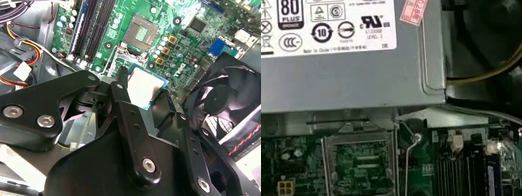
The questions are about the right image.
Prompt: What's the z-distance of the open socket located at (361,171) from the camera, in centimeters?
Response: 27.1 cm

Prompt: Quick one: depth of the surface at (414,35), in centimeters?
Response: 13.7 cm

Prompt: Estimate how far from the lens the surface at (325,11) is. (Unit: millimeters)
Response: 134 mm

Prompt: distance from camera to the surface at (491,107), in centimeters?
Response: 28.3 cm

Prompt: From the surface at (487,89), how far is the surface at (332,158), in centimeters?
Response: 12.2 cm

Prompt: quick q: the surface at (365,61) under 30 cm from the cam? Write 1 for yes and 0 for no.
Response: 1

